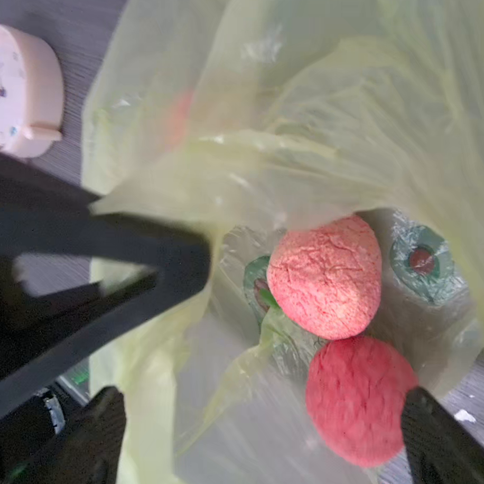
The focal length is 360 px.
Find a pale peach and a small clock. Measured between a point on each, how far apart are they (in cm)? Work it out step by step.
Pale peach: pixel (326, 278), depth ≈ 17.2 cm
Small clock: pixel (12, 91), depth ≈ 34.9 cm
Gap across the image ≈ 31.2 cm
Depth gap = 34.9 − 17.2 = 17.7 cm
Total distance = √(gap across the image² + depth gap²) = √(31.2² + 17.7²) = 35.9 cm
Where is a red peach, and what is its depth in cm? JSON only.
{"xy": [357, 397], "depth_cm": 16.8}
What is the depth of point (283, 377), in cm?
25.7
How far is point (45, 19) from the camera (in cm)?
37.3
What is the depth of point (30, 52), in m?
0.350
